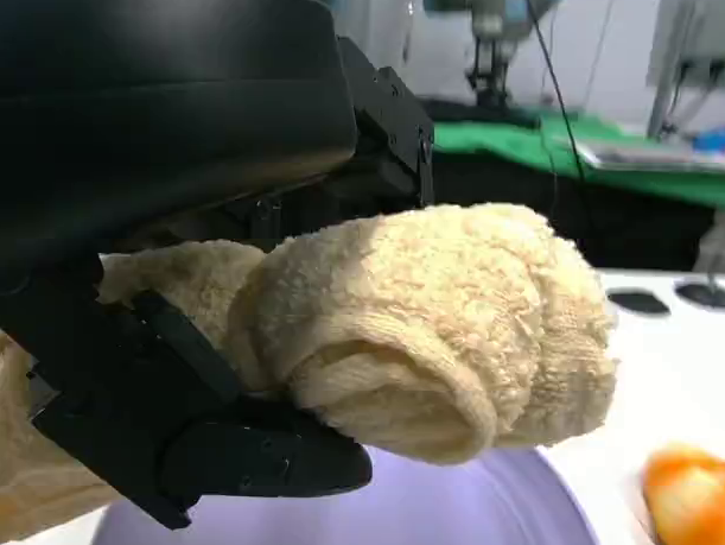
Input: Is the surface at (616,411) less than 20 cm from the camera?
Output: No.
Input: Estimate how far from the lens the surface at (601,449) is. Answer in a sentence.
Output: The picture puts the surface at (601,449) at a depth of 26.8 cm.
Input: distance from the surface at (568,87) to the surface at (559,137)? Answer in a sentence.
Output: The straight-line distance between the surface at (568,87) and the surface at (559,137) is 97.1 cm.
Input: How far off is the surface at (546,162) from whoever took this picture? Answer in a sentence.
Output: In this image, the depth of the surface at (546,162) is roughly 72.5 cm.
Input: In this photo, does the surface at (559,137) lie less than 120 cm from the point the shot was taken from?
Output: Yes.
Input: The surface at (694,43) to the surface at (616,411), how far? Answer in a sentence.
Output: Measured in 3D, the distance from the surface at (694,43) to the surface at (616,411) is 124.1 cm.
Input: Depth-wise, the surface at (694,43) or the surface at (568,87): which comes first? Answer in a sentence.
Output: Between the surface at (694,43) and the surface at (568,87), the one closer to the camera is the surface at (694,43).
